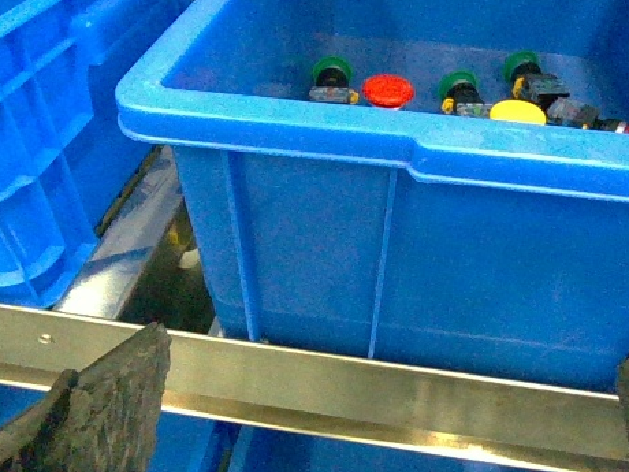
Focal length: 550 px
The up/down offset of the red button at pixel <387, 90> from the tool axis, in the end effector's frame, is 6.2 cm down.
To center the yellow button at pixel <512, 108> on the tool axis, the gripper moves 12.9 cm to the right and 6.4 cm down.
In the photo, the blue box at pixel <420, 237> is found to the right of the gripper.
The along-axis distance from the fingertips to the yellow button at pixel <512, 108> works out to 35.6 cm.
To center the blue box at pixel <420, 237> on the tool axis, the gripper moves 2.3 cm to the right and 4.5 cm down.
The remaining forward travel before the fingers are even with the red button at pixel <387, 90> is 40.0 cm.
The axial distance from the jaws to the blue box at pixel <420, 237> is 11.8 cm.
